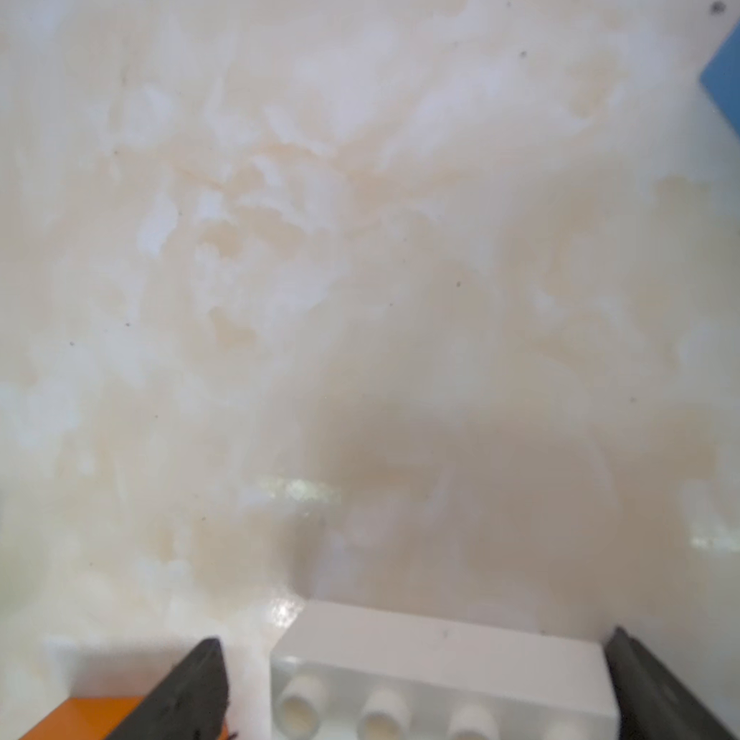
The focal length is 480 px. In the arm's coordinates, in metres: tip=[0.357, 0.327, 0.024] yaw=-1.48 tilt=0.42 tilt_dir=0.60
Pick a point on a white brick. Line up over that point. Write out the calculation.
White brick: pixel (438, 731)
Going straight down, the gripper lands at: (421, 677)
Gap right in the picture ≈ 0.006 m
Gap up in the picture ≈ -0.004 m
Picture right, in the arm's axes = (cos(yaw), sin(yaw)) = (cos(-1.48), sin(-1.48)) = (0.091, -0.996)
Picture up, in the arm's axes = (-sin(yaw), cos(yaw)) = (0.996, 0.091)
Move = gap right * picture right + gap up * picture up = 0.006 * (0.091, -0.996) + (-0.004) * (0.996, 0.091) = (-0.003, -0.006) m
Target = tip + move = (0.357, 0.327) + (-0.003, -0.006) = (0.354, 0.321) m
Distance to move = sqrt((-0.003)^2 + (-0.006)^2) = 0.007 m
Lined up to begin with (within 0.02 m)? 0.007 < 0.02, so yes
